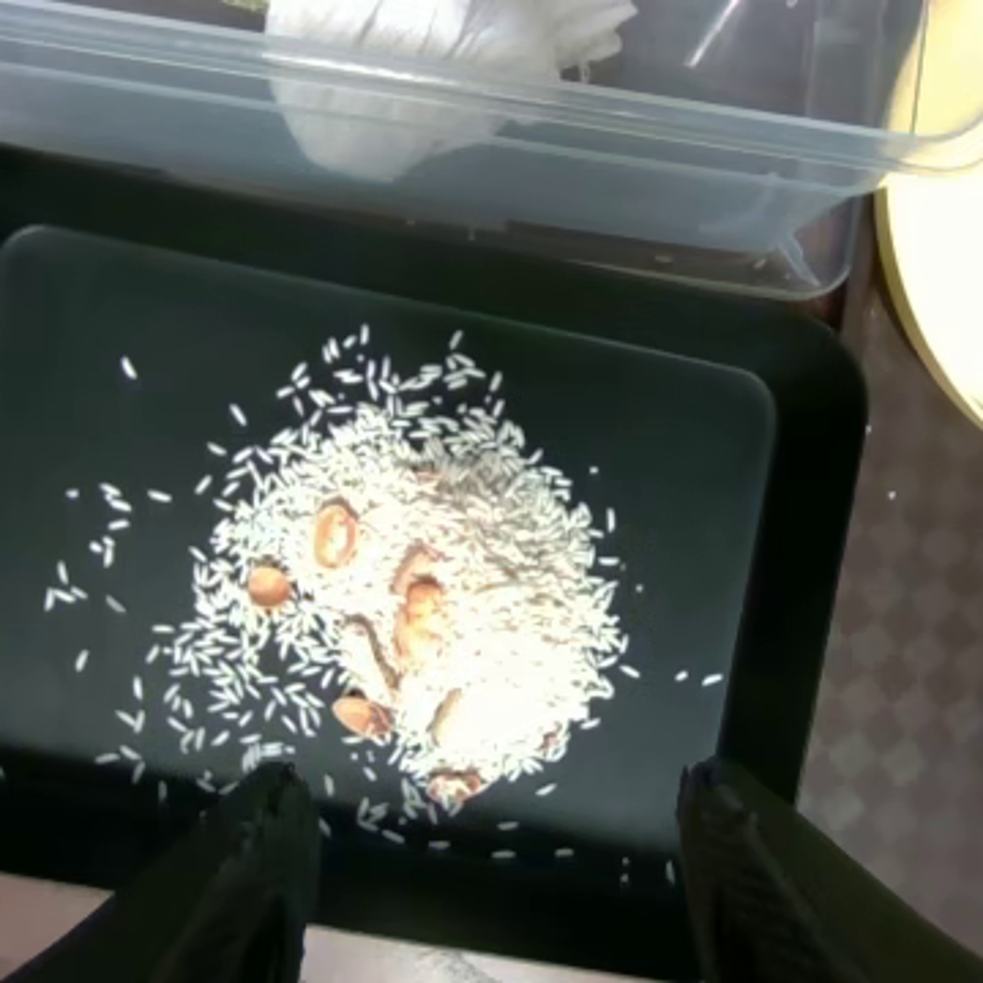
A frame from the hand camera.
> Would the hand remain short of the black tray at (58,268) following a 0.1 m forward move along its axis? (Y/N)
Y
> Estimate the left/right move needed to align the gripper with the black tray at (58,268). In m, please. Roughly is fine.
0.13 left
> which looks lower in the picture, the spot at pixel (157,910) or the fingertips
the spot at pixel (157,910)
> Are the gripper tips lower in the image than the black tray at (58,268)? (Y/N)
Y
